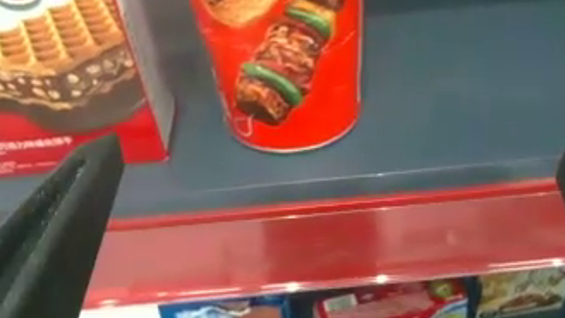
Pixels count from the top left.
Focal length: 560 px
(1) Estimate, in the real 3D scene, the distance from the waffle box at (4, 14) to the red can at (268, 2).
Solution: 9.5 cm.
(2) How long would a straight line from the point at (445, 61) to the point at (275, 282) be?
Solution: 14.4 cm.
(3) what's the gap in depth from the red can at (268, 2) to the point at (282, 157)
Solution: 3.4 cm.
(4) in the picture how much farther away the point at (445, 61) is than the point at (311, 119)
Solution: 4.8 cm.
